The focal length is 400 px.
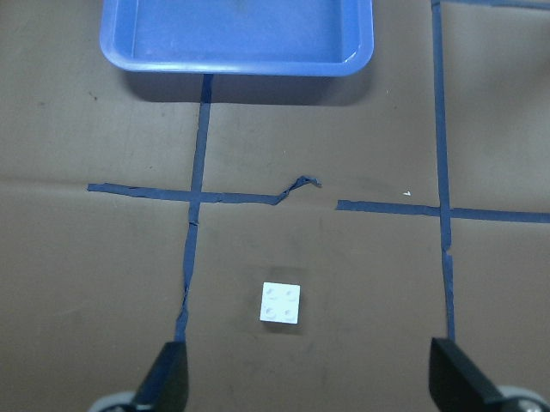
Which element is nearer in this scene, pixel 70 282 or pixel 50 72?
pixel 70 282

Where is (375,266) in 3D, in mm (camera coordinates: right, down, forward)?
(91, 56, 369)

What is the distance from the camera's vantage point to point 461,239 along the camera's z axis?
1.240 feet

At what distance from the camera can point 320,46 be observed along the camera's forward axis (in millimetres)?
418

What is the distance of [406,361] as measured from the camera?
35.0 centimetres

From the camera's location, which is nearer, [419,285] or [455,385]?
[455,385]

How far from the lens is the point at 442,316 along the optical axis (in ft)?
1.18

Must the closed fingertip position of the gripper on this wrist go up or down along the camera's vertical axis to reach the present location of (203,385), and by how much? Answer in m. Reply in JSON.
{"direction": "down", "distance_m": 0.096}

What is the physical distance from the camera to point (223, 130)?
394mm

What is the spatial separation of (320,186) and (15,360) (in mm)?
310

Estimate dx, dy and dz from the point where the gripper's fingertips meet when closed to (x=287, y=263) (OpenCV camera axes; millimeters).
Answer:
(-2, -4, 207)

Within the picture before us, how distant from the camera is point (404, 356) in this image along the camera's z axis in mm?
351

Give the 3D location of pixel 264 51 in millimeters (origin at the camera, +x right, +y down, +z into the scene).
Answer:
(-13, -161, 415)

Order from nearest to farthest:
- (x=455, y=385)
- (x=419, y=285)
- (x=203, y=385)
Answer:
(x=455, y=385) → (x=203, y=385) → (x=419, y=285)

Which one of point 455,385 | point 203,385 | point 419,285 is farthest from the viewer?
point 419,285

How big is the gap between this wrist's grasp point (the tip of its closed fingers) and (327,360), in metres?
0.21

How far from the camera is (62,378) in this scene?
337mm

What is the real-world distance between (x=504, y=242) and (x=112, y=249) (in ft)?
1.20

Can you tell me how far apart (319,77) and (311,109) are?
1.45 inches

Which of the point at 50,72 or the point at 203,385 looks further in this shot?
the point at 50,72

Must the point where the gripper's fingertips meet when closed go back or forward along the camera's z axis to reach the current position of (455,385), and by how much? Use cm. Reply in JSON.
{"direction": "back", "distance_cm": 3.6}

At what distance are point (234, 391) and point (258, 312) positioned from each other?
6.8 cm

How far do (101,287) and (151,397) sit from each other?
10.84 inches

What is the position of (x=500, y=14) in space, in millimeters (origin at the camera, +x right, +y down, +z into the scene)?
(247, -212, 438)

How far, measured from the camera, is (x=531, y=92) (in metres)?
0.42

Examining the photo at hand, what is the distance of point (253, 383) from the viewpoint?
1.122 ft

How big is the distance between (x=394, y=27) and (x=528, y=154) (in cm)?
19.2
